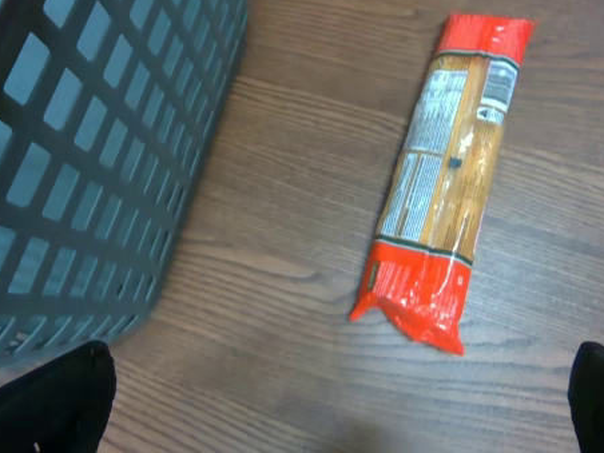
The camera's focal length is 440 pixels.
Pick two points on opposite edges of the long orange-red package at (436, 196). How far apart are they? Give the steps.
Physical size: about 28.5 cm
Opposite edges: (406, 334), (476, 14)
Apparent size = sqrt((476 - 406)^2 + (334 - 14)^2) = 328 px
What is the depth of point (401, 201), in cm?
35.3
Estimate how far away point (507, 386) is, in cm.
33.5
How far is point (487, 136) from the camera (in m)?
0.350
